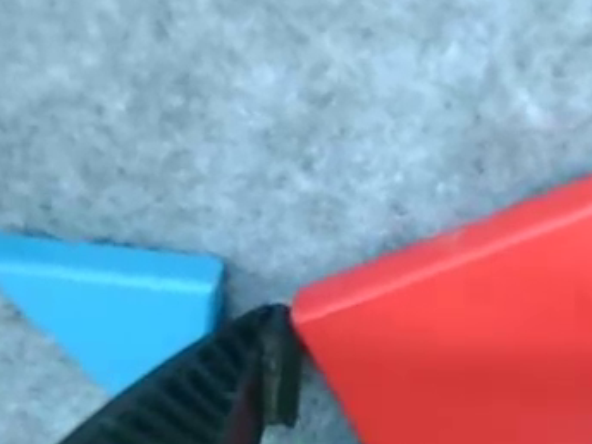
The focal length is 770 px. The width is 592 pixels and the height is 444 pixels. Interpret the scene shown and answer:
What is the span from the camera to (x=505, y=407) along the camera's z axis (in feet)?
0.36

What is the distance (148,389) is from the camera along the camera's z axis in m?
0.10

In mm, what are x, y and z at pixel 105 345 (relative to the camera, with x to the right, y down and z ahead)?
(-27, 17, 113)

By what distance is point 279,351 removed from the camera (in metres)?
0.11

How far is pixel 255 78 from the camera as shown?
3.96 inches

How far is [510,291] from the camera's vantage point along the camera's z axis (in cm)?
10.1

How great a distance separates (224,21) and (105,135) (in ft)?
0.08

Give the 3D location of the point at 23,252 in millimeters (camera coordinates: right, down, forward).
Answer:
(-37, 4, 109)

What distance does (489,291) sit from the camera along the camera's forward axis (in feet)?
0.33

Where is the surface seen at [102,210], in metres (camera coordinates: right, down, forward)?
(-0.027, -0.002, 0.112)

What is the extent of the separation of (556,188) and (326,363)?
40mm

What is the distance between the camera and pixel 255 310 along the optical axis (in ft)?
0.37

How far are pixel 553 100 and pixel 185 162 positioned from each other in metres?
0.05

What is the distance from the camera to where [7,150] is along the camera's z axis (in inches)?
4.32

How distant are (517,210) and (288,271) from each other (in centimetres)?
3.4

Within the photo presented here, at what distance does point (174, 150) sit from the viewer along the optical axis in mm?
107

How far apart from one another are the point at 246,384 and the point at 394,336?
0.02 metres

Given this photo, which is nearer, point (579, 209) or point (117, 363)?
point (579, 209)

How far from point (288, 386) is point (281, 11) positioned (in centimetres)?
5.1

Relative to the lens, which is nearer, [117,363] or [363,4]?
[363,4]
